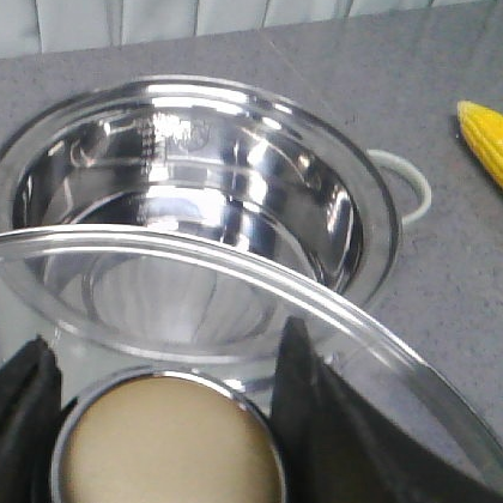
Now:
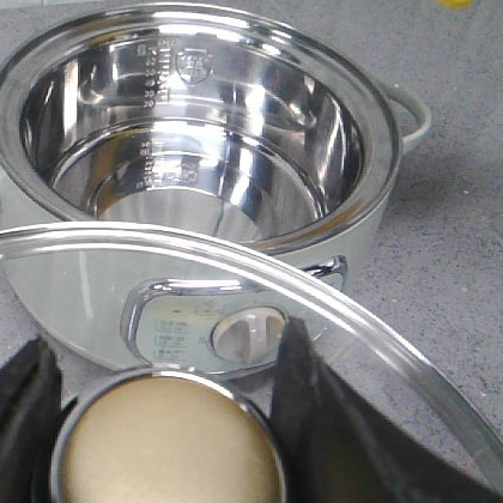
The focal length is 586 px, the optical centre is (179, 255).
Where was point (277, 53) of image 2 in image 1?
[277, 127]
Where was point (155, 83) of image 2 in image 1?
[151, 151]
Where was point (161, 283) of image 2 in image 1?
hidden
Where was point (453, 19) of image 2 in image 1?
[451, 59]
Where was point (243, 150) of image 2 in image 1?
[244, 215]
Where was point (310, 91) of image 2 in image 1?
[308, 163]
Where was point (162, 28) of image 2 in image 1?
[157, 101]
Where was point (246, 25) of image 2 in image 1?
[245, 99]
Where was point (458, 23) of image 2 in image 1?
[456, 63]
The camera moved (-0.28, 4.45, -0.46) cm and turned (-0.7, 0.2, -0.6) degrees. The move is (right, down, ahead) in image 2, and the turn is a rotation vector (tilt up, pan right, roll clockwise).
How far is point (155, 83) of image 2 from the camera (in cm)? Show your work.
Match in image 1: (151, 151)
Lens distortion: small
Without the rotation = (151, 151) rotated by (0.7, -0.2, 0.6) degrees = (150, 143)
Disparity in y = 143 - 83 = 60 px
Pixels from centre = 143 - 255 = -112 px
Depth = (focal length * move down - pixels from centre * move ahead) / disparity = (586 * 4.45 - (-112) * (-0.46)) / 60 = (2607.7 - 51.52) / 60 = 2556.18 / 60 = 42.6 cm
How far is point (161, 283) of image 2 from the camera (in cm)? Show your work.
Match in image 1: hidden, so can't triangulate
Estimated depth ~ 27.8 cm
